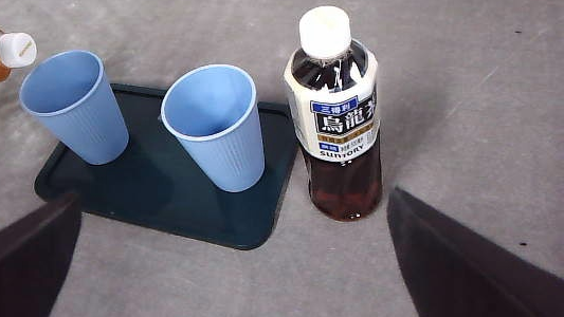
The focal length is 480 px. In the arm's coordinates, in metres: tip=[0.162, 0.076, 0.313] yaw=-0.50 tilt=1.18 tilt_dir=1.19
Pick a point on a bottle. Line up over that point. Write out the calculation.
Bottle: pixel (329, 75)
Spot straight below the gripper: below the image
Gap right in the image ≈ 0.032 m
Gap up in the image ≈ 0.153 m
Image right, in the arm's axes = (cos(yaw), sin(yaw)) = (cos(-0.50), sin(-0.50)) = (0.878, -0.479)
Image up, in the arm's axes = (-sin(yaw), cos(yaw)) = (0.479, 0.878)
Move = gap right · image right + gap up · image up = 0.032 · (0.878, -0.479) + 0.153 · (0.479, 0.878) = (0.101, 0.119) m
Target = tip + move = (0.162, 0.076) + (0.101, 0.119) = (0.263, 0.195) m
Length of the move = √(0.101² + 0.119²) = 0.156 m
Lined up to begin with (within 0.02 m)? 0.156 ≥ 0.02, so no
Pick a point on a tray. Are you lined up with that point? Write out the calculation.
Tray: pixel (153, 187)
Spot straight below the gripper: below the image
Gap right in the image ≈ -0.160 m
Gap up in the image ≈ 0.205 m
Image right, in the arm's axes = (cos(yaw), sin(yaw)) = (cos(-0.50), sin(-0.50)) = (0.878, -0.479)
Image up, in the arm's axes = (-sin(yaw), cos(yaw)) = (0.479, 0.878)
Move = gap right · image right + gap up · image up = -0.160 · (0.878, -0.479) + 0.205 · (0.479, 0.878) = (-0.042, 0.257) m
Target = tip + move = (0.162, 0.076) + (-0.042, 0.257) = (0.120, 0.333) m
Length of the move = √((-0.042)² + 0.257²) = 0.260 m
Lined up (within 0.02 m)? 0.260 ≥ 0.02, so no
